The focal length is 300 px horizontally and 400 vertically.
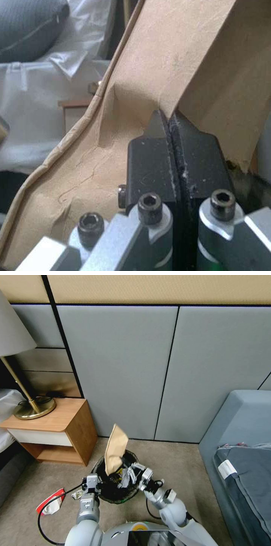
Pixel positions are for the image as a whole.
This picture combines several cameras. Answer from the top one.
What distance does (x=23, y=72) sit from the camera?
2.256ft

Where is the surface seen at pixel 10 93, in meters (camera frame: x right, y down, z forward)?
(-0.284, -0.073, 0.682)

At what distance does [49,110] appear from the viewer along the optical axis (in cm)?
72.3

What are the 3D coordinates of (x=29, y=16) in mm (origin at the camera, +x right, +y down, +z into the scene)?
(-254, -213, 710)

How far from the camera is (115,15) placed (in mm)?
925

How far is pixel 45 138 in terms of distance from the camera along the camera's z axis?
2.349ft

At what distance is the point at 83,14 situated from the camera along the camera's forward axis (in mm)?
856

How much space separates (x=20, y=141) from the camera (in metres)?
0.70

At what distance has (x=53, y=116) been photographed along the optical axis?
728 millimetres

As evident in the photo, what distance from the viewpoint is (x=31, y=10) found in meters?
0.71

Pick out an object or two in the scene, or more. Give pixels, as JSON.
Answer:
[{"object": "brown paper", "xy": [207, 38]}]
